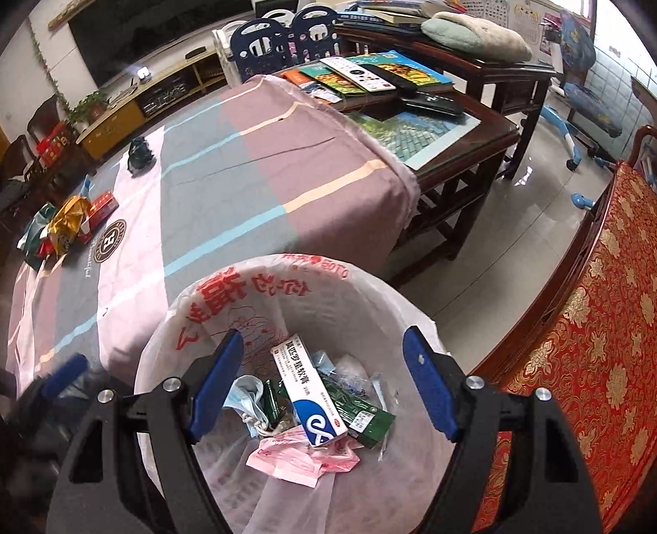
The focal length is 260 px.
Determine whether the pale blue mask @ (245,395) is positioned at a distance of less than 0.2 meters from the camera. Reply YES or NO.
NO
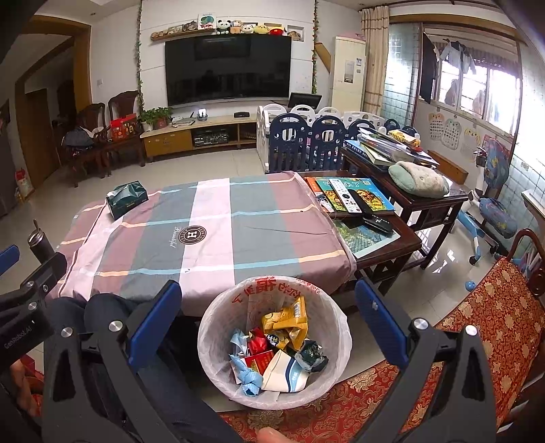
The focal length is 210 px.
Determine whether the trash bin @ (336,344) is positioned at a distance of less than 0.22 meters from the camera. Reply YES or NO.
NO
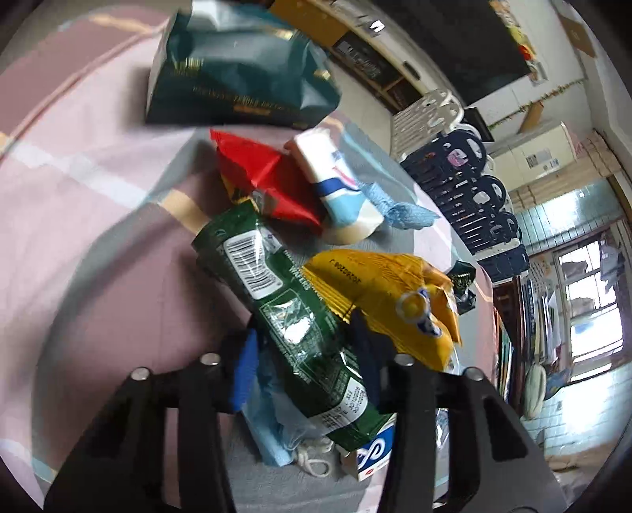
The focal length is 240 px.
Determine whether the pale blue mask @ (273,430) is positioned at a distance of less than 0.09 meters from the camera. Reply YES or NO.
NO
